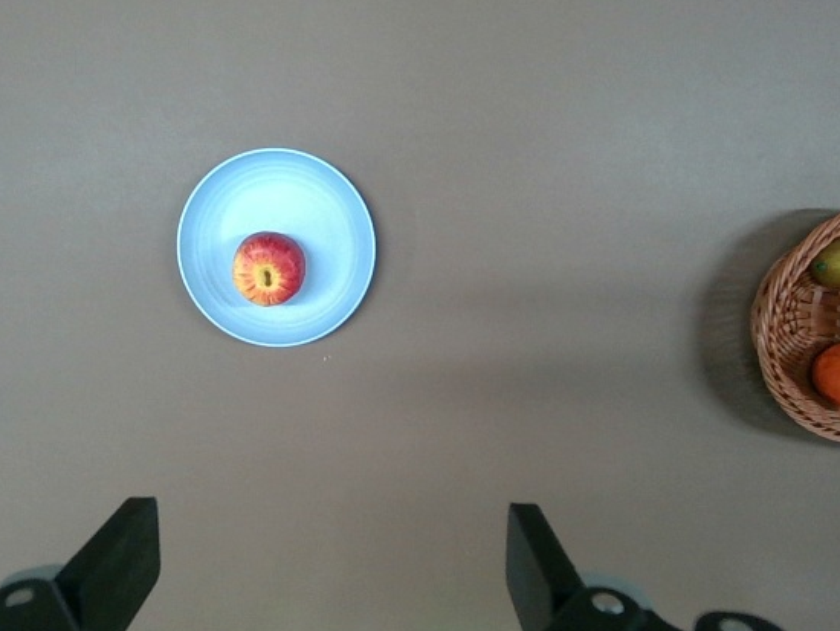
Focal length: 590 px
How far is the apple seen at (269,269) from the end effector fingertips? ~0.416 m
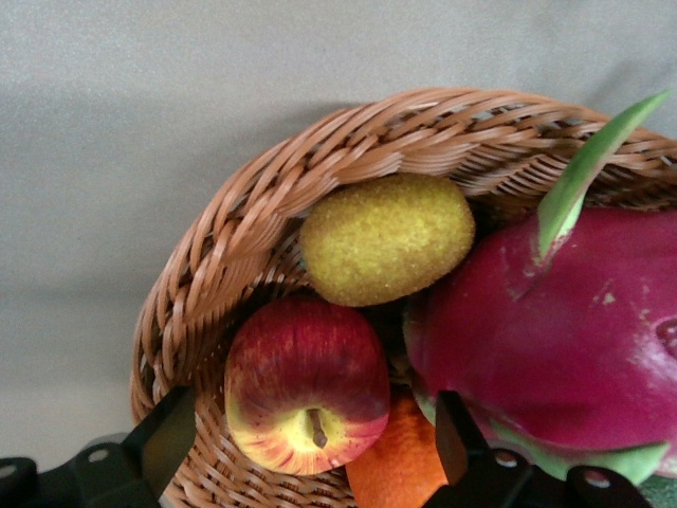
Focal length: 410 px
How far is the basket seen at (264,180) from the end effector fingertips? ~0.095 m
